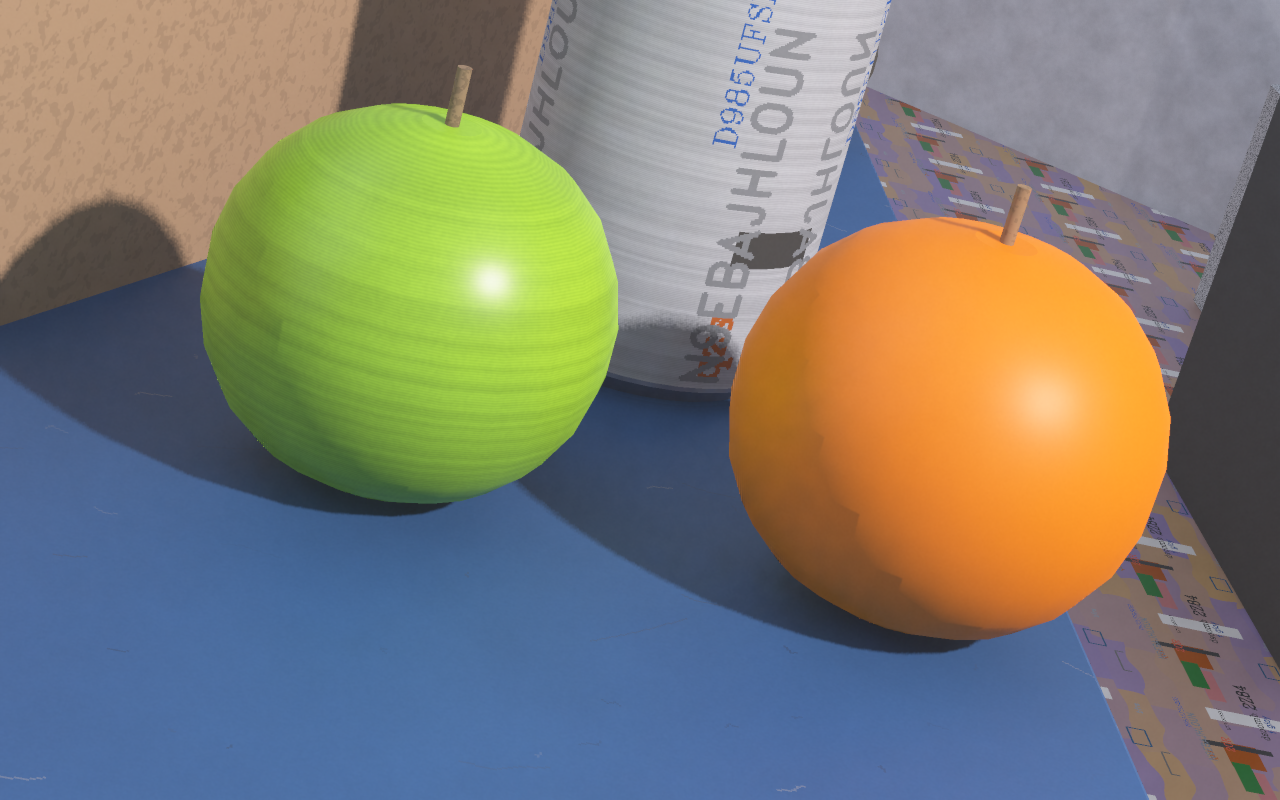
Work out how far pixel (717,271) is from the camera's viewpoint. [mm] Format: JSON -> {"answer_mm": 488}
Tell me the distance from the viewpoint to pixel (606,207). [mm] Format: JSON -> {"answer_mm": 484}
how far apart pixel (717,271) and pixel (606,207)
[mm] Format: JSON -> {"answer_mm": 25}
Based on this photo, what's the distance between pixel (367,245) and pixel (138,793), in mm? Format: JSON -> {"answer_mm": 101}
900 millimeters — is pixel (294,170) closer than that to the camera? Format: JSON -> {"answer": true}
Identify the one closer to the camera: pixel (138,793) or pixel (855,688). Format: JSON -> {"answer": "pixel (138,793)"}
